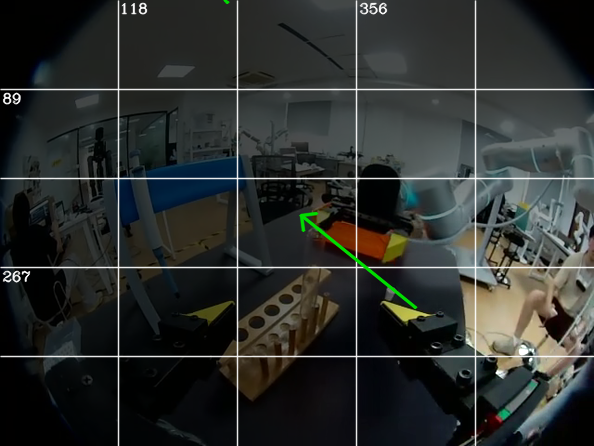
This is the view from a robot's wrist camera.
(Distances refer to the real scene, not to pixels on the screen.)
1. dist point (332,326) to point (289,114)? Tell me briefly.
approx 22.0 ft
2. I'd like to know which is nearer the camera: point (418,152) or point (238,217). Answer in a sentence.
Point (238,217) is closer to the camera.
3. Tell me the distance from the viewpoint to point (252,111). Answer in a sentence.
That's 15.4 ft.
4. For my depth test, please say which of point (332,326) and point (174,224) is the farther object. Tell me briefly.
Point (174,224).
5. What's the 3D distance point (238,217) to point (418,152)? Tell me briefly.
Looks like 14.6 ft.
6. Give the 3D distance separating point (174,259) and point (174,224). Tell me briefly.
Around 3.4 ft.
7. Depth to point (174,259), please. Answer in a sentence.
I'd estimate 5.4 ft.
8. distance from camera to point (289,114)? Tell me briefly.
18.5 ft.
